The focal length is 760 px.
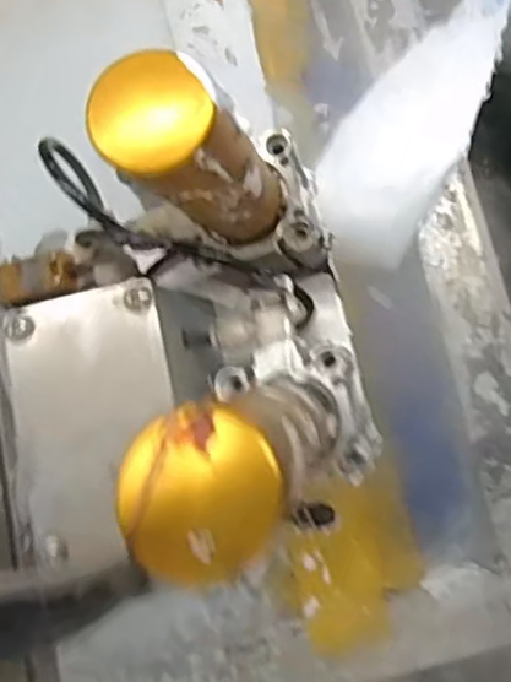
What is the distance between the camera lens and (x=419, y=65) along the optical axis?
0.450 metres

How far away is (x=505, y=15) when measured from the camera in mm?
434

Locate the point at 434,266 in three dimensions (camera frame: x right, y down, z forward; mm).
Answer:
(114, -47, 476)

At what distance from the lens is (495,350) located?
46.4cm

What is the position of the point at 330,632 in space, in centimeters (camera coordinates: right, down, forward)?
(4.6, 15.8, 47.4)

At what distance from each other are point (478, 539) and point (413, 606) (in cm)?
5.6

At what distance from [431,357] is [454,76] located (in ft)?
0.600

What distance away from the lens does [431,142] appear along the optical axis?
17.30 inches

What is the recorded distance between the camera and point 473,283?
1.527 ft

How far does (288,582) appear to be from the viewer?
0.486 m

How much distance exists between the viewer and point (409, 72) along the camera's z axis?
0.451m

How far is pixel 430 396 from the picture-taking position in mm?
505

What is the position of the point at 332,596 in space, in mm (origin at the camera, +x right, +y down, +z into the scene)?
(47, 139, 472)

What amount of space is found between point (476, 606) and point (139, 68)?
39.4 cm

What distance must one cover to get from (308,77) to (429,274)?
168 mm

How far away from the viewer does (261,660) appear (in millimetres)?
489
